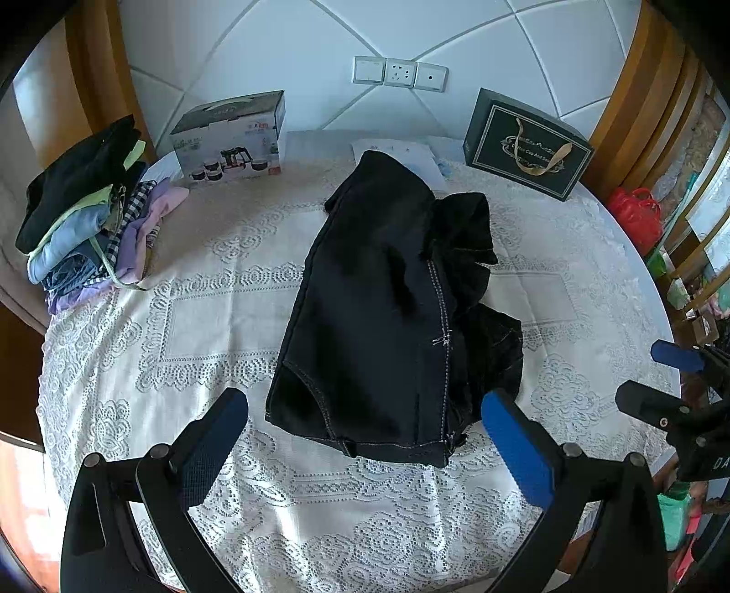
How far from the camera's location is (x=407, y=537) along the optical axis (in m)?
0.231

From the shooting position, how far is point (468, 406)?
10.01 inches

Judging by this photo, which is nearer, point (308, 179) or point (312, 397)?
point (312, 397)

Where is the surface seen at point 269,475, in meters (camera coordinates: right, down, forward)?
(-0.100, 0.182, 0.255)

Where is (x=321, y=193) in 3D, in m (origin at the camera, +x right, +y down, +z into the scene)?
(-0.072, -0.202, 0.470)

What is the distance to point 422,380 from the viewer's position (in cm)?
23.9

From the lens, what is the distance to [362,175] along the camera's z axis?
1.295 feet

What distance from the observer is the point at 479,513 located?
244 mm

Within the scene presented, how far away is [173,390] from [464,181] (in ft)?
2.083

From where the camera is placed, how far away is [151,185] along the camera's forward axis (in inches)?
14.56

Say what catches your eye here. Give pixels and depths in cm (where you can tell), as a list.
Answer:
- dark gift box (525, 142): 44.7 cm
- printed carton (228, 132): 37.1 cm
- white lace tablecloth (219, 319)

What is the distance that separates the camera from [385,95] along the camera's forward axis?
59.1cm

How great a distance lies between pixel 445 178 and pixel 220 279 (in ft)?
1.540

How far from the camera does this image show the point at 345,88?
565 mm

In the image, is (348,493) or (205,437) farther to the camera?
(348,493)

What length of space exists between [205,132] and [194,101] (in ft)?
1.069

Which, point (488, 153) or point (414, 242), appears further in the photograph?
point (488, 153)

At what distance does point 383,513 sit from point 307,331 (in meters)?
0.220
